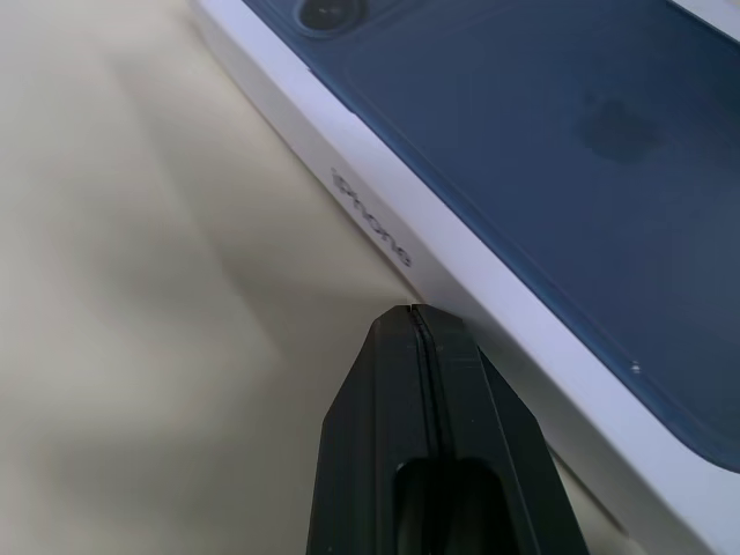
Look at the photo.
the spot at 413,259 vs the spot at 269,229, which is further away I think the spot at 269,229.
How far does the camera sit from the spot at 546,353? I'd estimate 71mm.
distance camera the spot at 680,480 That's 64mm.
Let me know the depth of the spot at 414,268. The spot at 414,268 sits about 88mm away.
Need depth of the spot at 449,393 from the camera. Approximately 64mm.
Measure how far the spot at 467,305 and the spot at 414,268 are from each other. Roughly 14mm.
distance from camera to the spot at 467,305? Its depth is about 78mm.
